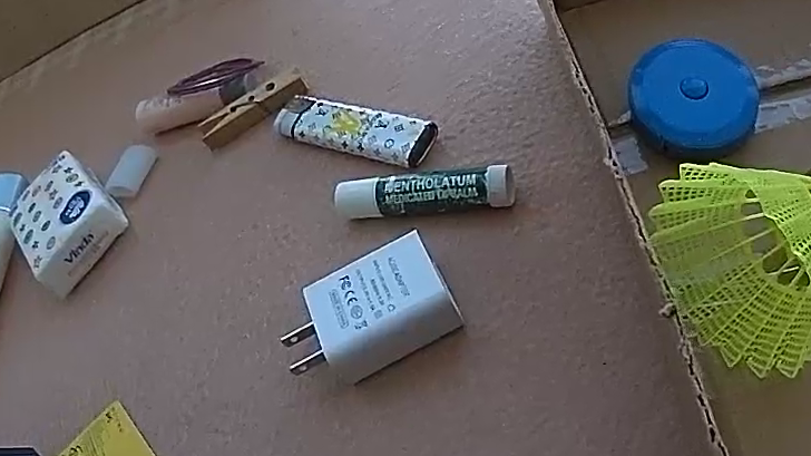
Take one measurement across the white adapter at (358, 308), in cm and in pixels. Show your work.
Actual span: about 3.8 cm
Edge pixels: (338, 270), (387, 365)
Apparent span = sqrt((387 - 338)^2 + (365 - 270)^2) = 107 px
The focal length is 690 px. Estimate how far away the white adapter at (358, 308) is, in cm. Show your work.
Depth = focal length * actual span / apparent span = 690 * 3.8 / 107 = 24.5 cm
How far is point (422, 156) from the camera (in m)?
0.28
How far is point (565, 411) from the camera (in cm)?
21.5
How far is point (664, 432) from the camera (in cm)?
20.0
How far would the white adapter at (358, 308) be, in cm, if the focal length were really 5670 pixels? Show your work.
Depth = focal length * actual span / apparent span = 5670 * 3.8 / 107 = 201.4 cm
